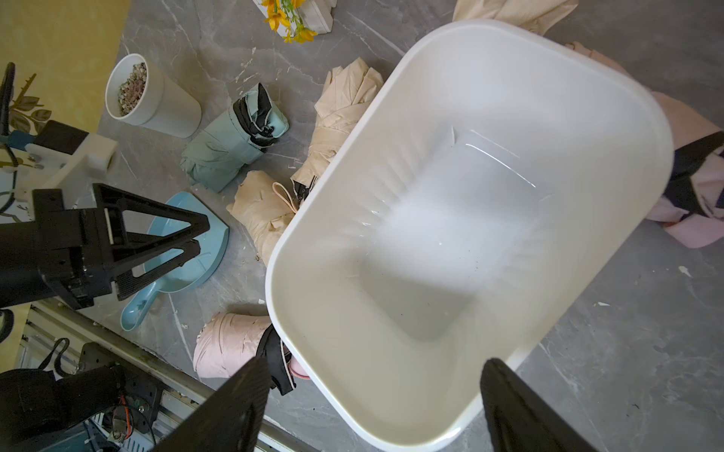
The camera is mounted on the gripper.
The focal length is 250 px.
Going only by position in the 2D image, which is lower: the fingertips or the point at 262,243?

the fingertips

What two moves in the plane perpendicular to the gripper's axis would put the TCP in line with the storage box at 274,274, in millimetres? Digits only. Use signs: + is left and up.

[73, -28]

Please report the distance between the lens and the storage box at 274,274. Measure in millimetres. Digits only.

193

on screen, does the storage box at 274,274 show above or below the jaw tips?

above

